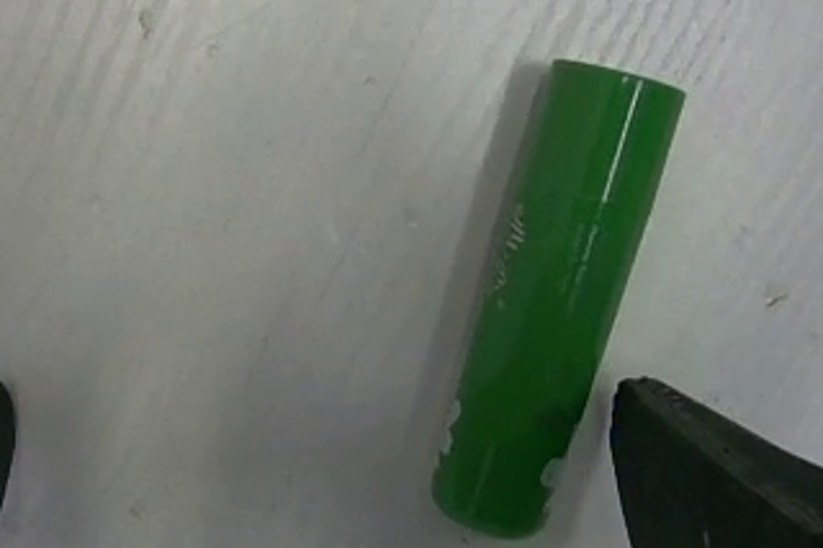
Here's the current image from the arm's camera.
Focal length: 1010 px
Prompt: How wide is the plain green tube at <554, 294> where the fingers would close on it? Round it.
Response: approx. 0.02 metres

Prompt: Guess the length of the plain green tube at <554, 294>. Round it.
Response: approx. 0.07 metres

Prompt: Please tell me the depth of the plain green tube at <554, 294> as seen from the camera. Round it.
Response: approx. 0.14 metres

